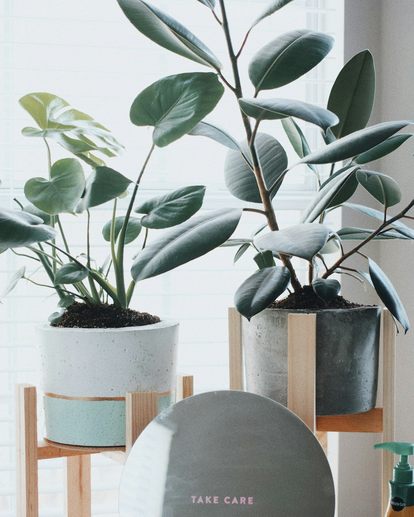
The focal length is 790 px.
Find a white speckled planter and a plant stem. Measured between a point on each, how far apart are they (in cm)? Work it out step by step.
White speckled planter: pixel (103, 378), depth ≈ 118.3 cm
Plant stem: pixel (121, 241), depth ≈ 125.2 cm
Difference in the image plane ≈ 20.8 cm
Depth difference = 125.2 − 118.3 = 6.9 cm
Distance = √(difference in the image plane² + depth difference²) = √(20.8² + 6.9²) = 21.9 cm
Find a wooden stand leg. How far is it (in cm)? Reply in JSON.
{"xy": [302, 366], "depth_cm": 115.0}
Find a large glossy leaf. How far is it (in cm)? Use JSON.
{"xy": [186, 242], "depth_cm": 108.4}
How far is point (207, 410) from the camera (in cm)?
112.5
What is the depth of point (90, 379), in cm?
118.4
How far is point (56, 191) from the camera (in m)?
1.15
